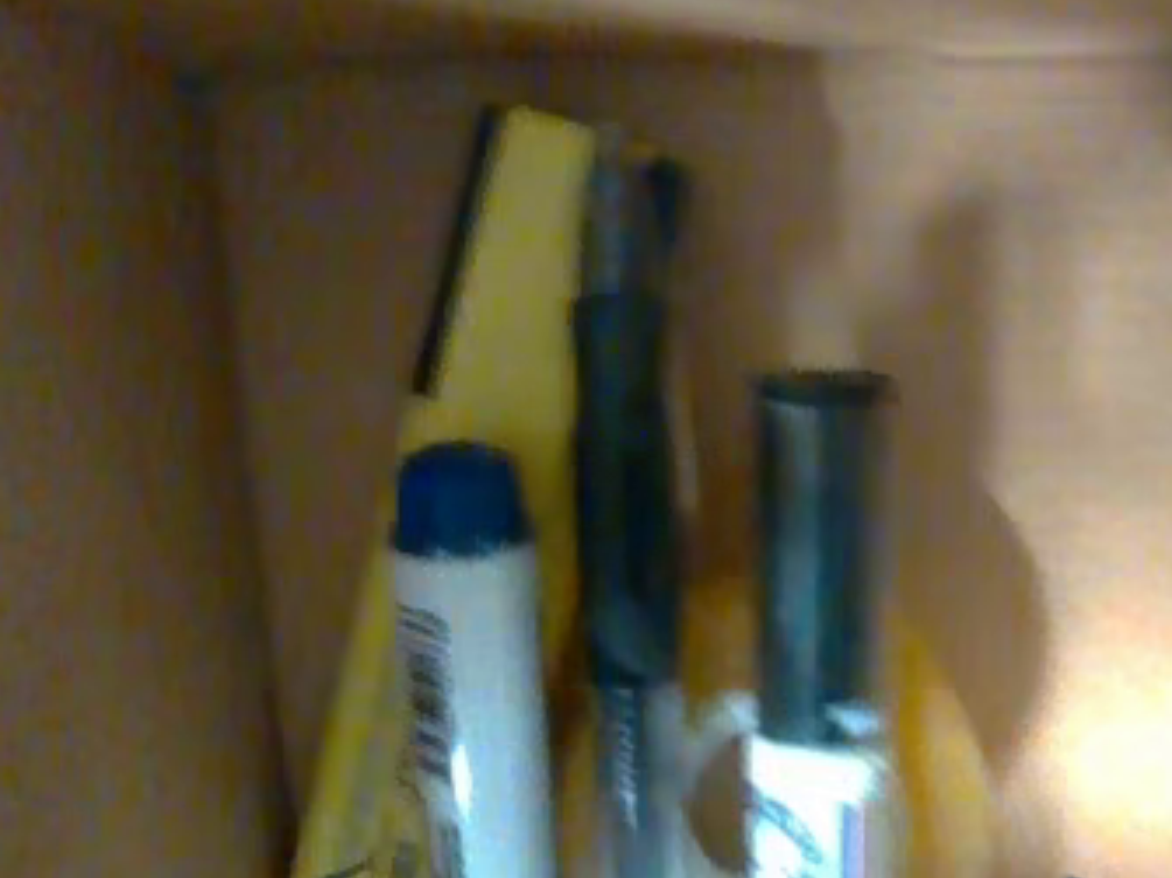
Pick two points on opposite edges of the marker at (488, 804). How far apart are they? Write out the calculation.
Actual size ~ 1.4 cm
Endpoints: (427, 810), (549, 800)
Apparent size = sqrt((549 - 427)**2 + (810 - 800)**2) = 122 px
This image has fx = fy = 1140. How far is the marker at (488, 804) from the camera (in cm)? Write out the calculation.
Depth = focal length * actual size / apparent size = 1140 * 1.4 / 122 = 13.1 cm
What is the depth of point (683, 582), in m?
0.139
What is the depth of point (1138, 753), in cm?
15.3
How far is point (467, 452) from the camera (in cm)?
12.7
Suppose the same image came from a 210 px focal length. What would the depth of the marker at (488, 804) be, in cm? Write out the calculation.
Depth = focal length * actual size / apparent size = 210 * 1.4 / 122 = 2.4 cm
